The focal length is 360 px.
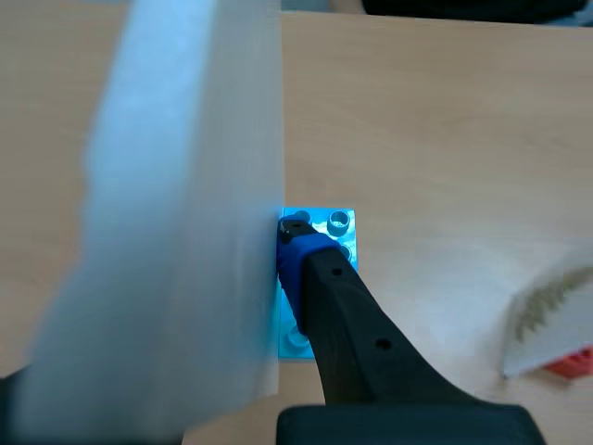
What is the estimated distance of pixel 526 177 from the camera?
0.996ft

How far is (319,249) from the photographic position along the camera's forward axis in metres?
0.105

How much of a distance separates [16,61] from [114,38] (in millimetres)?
133

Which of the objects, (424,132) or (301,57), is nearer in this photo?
(424,132)

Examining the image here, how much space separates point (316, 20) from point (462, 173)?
0.303 metres

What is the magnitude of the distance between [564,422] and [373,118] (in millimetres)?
279

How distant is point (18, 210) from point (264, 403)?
291 millimetres

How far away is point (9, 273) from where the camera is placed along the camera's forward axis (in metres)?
0.293

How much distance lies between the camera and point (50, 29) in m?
0.529

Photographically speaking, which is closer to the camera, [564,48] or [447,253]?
[447,253]

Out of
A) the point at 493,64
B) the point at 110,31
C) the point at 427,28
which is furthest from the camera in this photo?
the point at 110,31

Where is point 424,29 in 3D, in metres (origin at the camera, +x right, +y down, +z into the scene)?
(0.152, -0.237, 0.444)

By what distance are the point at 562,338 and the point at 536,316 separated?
3.3 centimetres

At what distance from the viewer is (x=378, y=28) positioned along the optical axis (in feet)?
1.490

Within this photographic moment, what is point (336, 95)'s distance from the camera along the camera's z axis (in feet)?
1.265

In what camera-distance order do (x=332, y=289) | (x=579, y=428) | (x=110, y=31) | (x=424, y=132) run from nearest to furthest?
(x=332, y=289), (x=579, y=428), (x=424, y=132), (x=110, y=31)

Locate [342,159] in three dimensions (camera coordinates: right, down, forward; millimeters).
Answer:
(37, -56, 333)

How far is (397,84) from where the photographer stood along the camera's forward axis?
1.270 feet

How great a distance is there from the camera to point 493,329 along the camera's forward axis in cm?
23.7

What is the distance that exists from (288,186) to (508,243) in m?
0.180

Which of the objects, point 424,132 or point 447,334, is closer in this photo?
point 447,334

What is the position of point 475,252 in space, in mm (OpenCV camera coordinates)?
(129, 24, 269)

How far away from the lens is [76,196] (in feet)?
1.100
